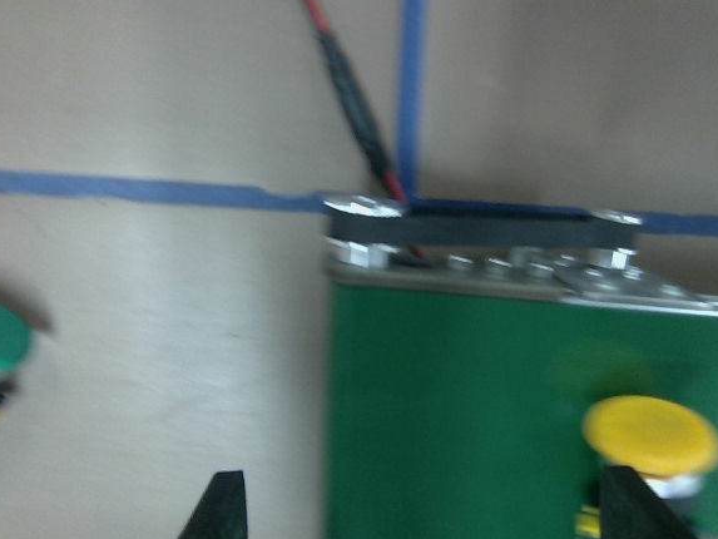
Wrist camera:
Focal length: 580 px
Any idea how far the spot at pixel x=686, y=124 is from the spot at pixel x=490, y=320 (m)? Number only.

0.134

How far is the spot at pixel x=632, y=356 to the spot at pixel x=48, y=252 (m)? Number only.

0.245

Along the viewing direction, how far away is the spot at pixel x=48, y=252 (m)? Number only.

0.259

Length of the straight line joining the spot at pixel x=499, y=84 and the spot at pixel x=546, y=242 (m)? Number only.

0.071

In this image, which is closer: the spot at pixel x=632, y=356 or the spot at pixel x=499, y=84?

spot at pixel x=632, y=356

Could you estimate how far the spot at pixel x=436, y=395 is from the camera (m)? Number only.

0.222

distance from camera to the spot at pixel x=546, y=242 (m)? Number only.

0.236

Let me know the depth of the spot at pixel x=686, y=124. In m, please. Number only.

0.255

